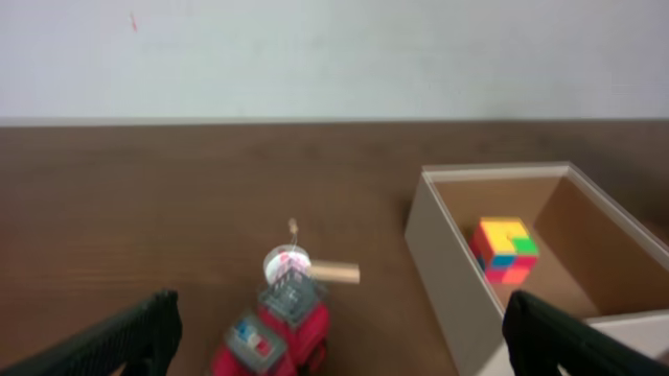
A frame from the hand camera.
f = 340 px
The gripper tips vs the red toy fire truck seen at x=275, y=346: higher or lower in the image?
The gripper tips are higher in the image.
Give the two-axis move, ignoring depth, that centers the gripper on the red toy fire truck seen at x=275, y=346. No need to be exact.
Translate 2 inches left and 5 inches down.
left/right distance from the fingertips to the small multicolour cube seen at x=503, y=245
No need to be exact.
Looks like 7 inches right.
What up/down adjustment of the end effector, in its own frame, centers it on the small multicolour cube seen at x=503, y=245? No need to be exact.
Go 5 inches down.
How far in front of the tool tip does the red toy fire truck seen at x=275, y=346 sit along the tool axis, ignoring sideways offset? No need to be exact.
About 4 inches, forward only.
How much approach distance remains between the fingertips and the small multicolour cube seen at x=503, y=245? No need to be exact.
Roughly 9 inches ahead of the tips.
